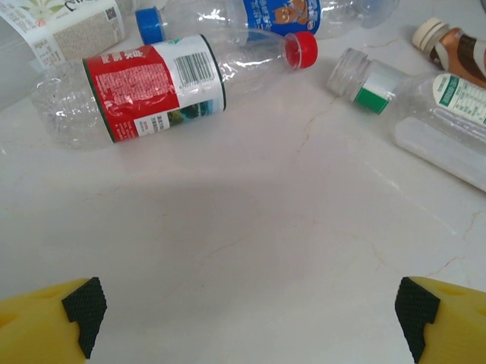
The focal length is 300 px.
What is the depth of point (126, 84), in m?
0.20
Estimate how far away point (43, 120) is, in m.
0.20
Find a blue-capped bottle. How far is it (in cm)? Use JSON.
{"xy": [328, 18], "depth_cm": 31.1}
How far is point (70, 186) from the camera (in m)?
0.22
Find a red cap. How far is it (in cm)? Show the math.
Position in the image: (301, 45)
Edge pixels: (301, 32), (301, 68)
Span in the image = 68 - 32 = 36 px
True span ≈ 3.0 cm
Depth = focal length × true span / span in the image = 300 × 3.0 / 36 = 25.0 cm
